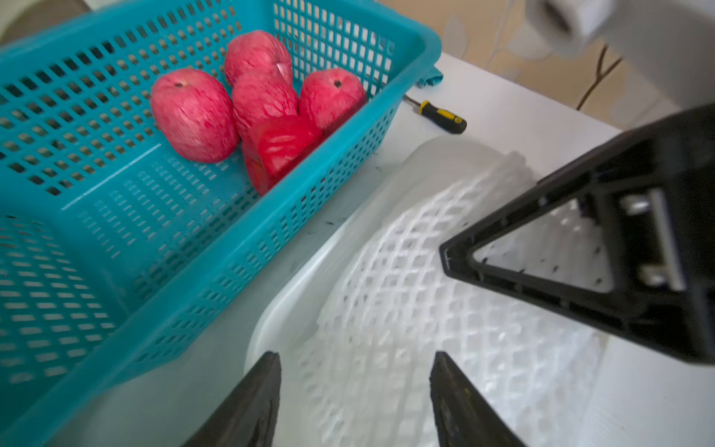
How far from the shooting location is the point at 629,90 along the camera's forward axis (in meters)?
0.334

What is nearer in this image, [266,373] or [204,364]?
[266,373]

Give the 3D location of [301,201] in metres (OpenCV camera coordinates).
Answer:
(-0.040, -0.014, 0.183)

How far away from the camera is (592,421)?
0.177 m

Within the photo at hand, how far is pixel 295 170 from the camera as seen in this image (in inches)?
5.55

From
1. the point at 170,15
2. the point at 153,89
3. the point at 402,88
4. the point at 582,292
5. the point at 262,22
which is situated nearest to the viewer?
the point at 582,292

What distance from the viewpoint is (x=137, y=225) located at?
23.9 centimetres

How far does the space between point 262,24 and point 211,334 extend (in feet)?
1.062

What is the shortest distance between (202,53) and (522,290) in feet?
1.168

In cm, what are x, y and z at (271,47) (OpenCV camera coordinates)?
(-8.7, -16.8, 25.8)

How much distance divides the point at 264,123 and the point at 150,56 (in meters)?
0.150

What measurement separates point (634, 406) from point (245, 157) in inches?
13.86

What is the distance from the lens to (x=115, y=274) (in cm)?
21.7

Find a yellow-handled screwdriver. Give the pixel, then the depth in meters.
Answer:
(441, 116), 0.305 meters

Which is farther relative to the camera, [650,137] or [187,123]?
[187,123]

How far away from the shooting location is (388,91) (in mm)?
173

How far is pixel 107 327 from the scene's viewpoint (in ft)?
0.590

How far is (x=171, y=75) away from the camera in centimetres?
22.5
